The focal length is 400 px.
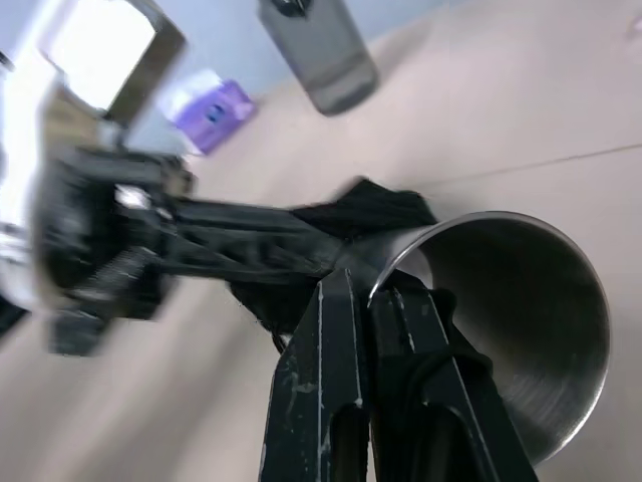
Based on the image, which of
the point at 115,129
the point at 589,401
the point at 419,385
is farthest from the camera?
the point at 115,129

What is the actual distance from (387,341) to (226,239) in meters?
0.066

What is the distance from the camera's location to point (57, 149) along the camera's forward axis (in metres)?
0.117

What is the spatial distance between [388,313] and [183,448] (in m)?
0.202

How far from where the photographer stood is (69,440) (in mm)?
289

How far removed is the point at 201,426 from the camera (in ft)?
0.739

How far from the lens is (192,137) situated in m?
0.657

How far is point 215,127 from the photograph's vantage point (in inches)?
24.84

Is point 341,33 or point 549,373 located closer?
point 549,373

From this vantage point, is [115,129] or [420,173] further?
[420,173]

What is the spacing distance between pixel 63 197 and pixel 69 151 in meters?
0.014

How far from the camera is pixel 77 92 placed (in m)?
0.121

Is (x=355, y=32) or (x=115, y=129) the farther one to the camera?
(x=355, y=32)

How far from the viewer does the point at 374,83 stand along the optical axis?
435 mm

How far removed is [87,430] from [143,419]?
0.205ft

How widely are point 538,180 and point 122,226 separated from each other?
20.2 centimetres

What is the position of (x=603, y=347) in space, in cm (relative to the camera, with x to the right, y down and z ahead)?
(6.3, 2.4, 8.6)

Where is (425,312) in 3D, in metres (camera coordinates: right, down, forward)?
(0.019, 0.013, 0.070)

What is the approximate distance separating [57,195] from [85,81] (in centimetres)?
3.6

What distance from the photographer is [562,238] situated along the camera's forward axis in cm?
8.3

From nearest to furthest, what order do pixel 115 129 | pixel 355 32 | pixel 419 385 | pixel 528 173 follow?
pixel 419 385, pixel 115 129, pixel 528 173, pixel 355 32

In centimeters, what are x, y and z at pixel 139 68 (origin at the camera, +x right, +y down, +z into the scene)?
(-5.5, -5.4, 12.2)

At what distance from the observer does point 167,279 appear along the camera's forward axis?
123 millimetres
